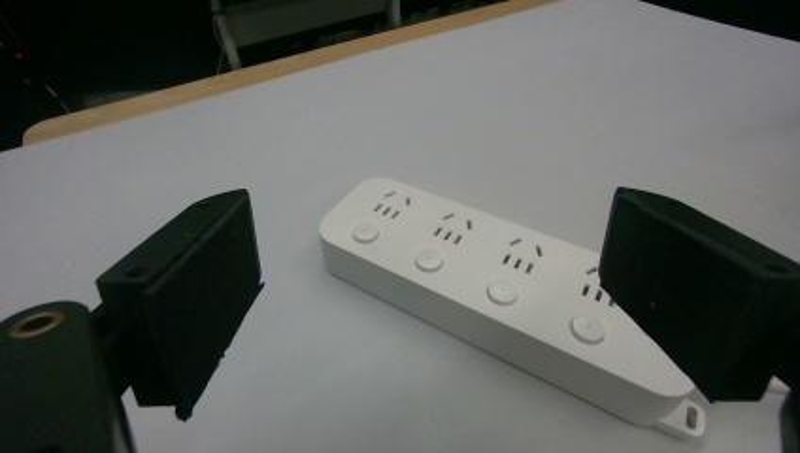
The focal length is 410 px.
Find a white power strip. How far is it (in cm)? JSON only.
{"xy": [500, 284], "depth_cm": 21.0}
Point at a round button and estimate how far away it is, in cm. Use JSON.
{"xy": [587, 327], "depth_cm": 19.0}
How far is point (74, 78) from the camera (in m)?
1.426
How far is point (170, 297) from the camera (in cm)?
6.7
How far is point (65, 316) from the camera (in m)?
0.062
